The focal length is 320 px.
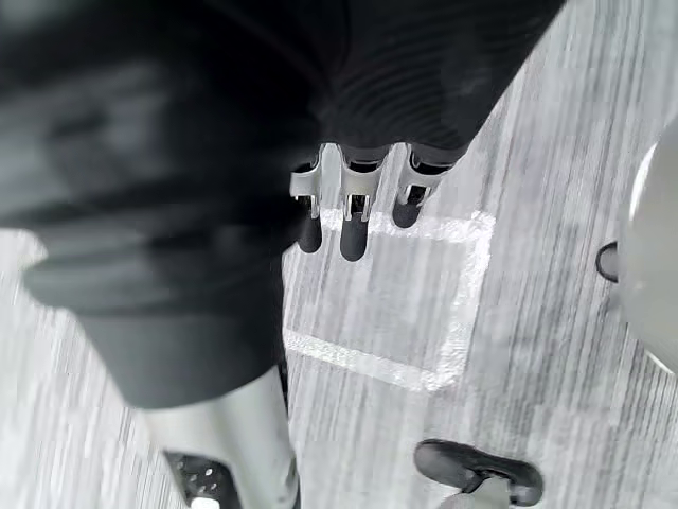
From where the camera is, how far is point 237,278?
0.172ft

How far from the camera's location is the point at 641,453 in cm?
43.0

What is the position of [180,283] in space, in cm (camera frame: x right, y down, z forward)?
(-2.2, 0.2, 4.8)

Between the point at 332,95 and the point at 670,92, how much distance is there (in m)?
0.658

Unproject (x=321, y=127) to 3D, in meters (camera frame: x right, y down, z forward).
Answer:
(-0.002, -0.029, 0.066)

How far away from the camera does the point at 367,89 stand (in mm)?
72

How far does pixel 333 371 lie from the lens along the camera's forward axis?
0.616 m

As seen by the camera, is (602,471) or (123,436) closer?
(602,471)

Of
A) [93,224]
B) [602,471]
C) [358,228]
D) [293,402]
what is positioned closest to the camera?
[93,224]

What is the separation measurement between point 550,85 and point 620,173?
179 millimetres

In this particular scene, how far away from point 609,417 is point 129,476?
108.1 cm

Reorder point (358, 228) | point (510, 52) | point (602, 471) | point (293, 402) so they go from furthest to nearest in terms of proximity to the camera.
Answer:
point (293, 402) → point (602, 471) → point (358, 228) → point (510, 52)

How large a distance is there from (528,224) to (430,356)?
266 mm

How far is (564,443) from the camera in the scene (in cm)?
46.6

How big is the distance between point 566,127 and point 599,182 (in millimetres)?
101

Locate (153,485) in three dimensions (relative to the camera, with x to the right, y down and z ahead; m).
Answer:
(-0.448, 0.550, 0.806)

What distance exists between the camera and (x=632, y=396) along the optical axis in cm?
44.0

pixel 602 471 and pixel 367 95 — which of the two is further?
pixel 602 471

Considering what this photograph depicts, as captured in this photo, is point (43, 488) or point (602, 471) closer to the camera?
point (602, 471)

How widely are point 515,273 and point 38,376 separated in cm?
158.0

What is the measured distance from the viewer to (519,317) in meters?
0.502

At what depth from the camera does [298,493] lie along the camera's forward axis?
0.070 m

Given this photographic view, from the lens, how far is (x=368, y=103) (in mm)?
76
